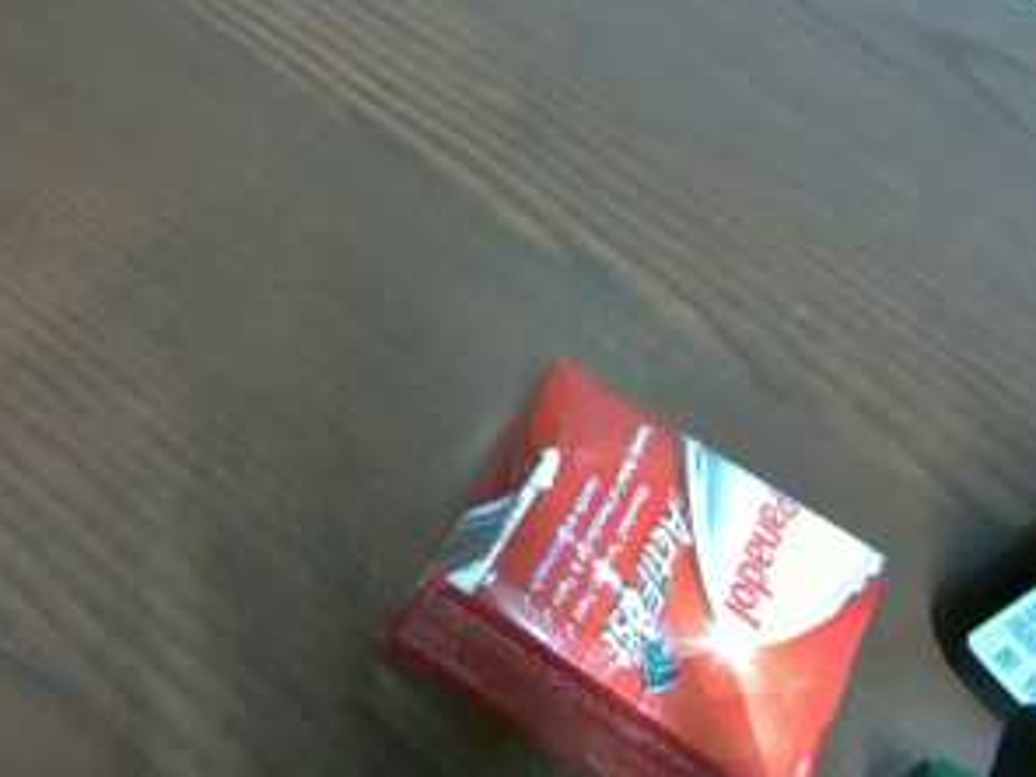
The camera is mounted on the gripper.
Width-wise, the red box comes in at 0.081 metres.
